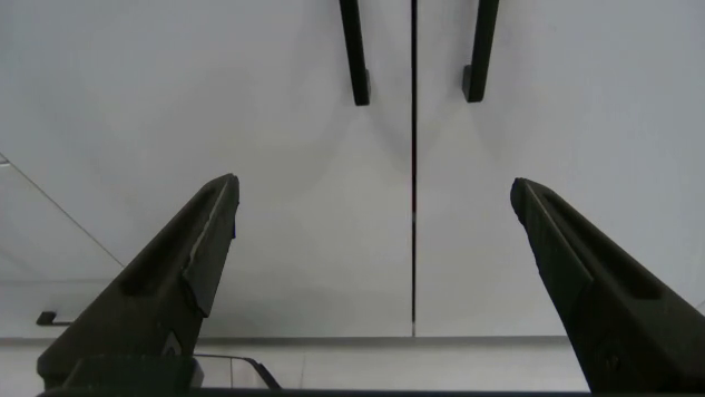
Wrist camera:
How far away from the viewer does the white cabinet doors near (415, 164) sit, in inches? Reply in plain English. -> The estimated depth of the white cabinet doors near (415, 164) from the camera is 12.7 inches.
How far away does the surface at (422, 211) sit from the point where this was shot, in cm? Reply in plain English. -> The z-distance from the camera to the surface at (422, 211) is 36.5 centimeters.
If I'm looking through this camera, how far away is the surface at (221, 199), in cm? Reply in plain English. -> Along the camera's viewing axis, the surface at (221, 199) is 10.9 centimeters out.
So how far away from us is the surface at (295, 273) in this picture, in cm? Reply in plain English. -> In this image, the depth of the surface at (295, 273) is roughly 47.1 centimeters.
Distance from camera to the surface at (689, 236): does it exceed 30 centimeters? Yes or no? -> yes
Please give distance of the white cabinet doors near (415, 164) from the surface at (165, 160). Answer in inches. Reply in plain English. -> Measured point to point, the white cabinet doors near (415, 164) and the surface at (165, 160) are 9.1 inches apart.
